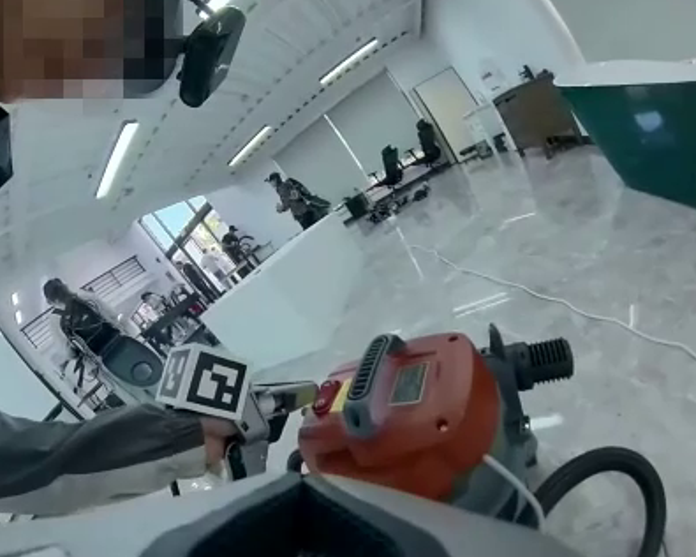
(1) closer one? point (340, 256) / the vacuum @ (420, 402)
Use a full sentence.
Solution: Between point (340, 256) and the vacuum @ (420, 402), the lens is nearest to the vacuum @ (420, 402).
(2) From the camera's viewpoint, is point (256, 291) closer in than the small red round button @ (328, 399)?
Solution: No.
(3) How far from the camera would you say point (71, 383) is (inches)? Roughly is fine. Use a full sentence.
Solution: Point (71, 383) sits 89 in from the camera.
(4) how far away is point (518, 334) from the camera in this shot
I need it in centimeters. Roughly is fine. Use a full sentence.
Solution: Point (518, 334) lies at roughly 81 cm from the camera.
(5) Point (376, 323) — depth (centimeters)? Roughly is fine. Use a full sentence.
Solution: Point (376, 323) lies at roughly 144 cm from the camera.
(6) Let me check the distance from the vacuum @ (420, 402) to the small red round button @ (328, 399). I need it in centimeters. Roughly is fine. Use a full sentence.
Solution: The direct distance between the vacuum @ (420, 402) and the small red round button @ (328, 399) works out to 15 cm.
